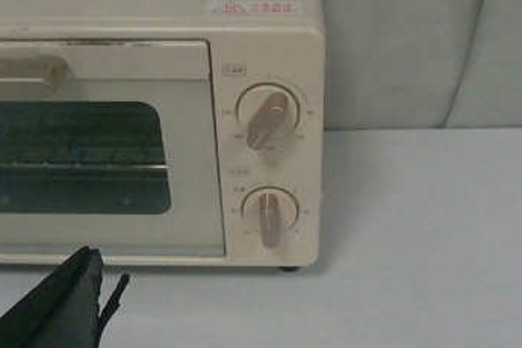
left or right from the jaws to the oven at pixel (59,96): Left
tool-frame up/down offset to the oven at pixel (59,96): Down by 96 mm
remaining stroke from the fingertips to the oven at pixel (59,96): 233 mm
